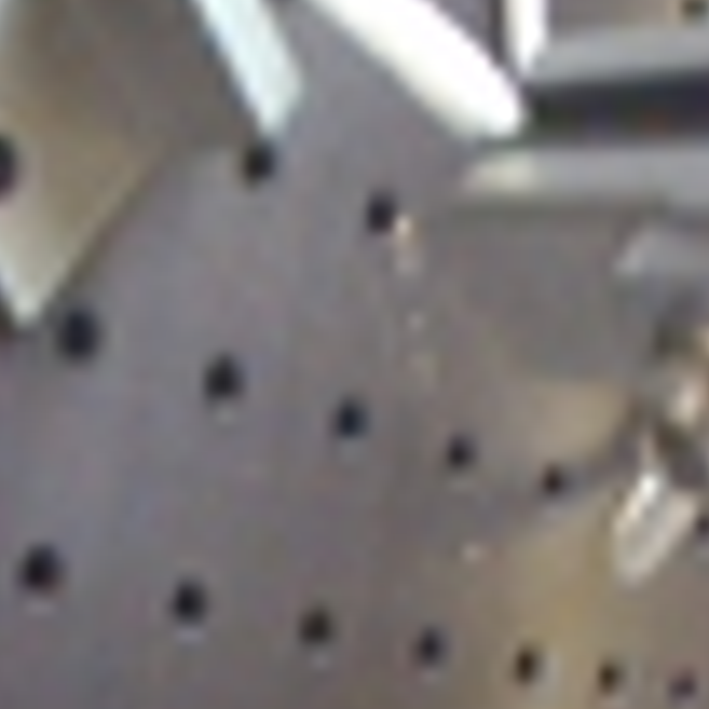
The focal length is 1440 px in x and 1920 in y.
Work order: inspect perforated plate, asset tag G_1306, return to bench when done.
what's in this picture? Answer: A blurry close-up of a grey perforated surface with shiny metallic-looking pieces along the top and right.
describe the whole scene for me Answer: A grey surface with rows of dark round holes fills most of the view, and the image is quite blurry. Bright, shiny bar-like pieces come in from the top and upper right, with a tan wedge-shaped area at the upper left. A small pale, pointed piece sits near the right edge, where the surface has a yellowish tint.
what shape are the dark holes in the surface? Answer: Round
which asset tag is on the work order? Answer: G_1306
If you stretched a string from the spot near column 74, row 74 straight to pixel column 184, row 443, how long would it be? Answer: Somewhere around 0.043 metres.
How much distance separates the camera from the spot near column 74, row 74? Answer: I'd say 0.183 metres.
